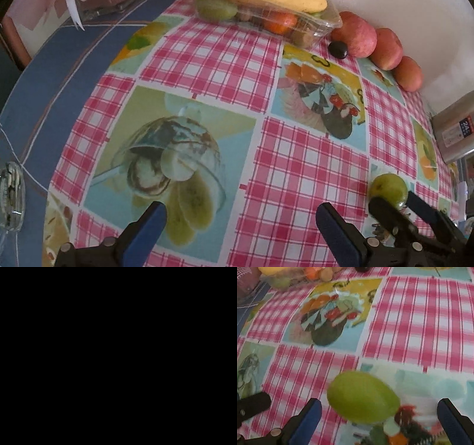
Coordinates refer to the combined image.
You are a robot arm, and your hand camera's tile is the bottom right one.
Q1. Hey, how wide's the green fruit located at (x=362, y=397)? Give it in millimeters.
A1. 47 mm.

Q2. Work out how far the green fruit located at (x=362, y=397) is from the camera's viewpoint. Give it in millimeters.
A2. 98 mm.

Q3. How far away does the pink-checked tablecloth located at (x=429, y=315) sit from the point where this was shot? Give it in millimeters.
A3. 149 mm.

